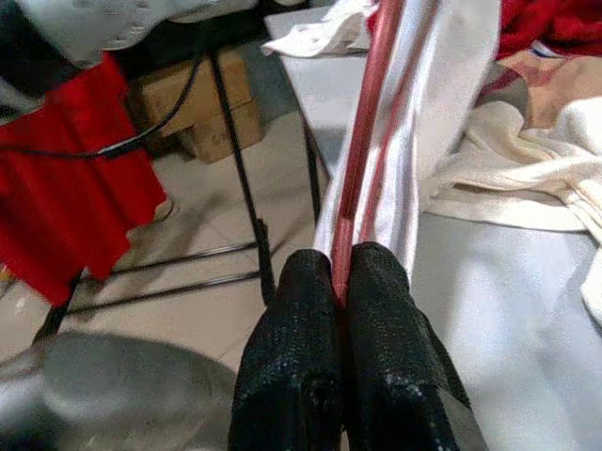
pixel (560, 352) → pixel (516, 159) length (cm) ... 14
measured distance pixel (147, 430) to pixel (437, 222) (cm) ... 27
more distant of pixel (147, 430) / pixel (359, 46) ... pixel (359, 46)
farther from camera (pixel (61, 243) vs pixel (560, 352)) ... pixel (61, 243)
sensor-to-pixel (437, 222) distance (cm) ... 22
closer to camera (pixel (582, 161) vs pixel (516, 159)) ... pixel (582, 161)
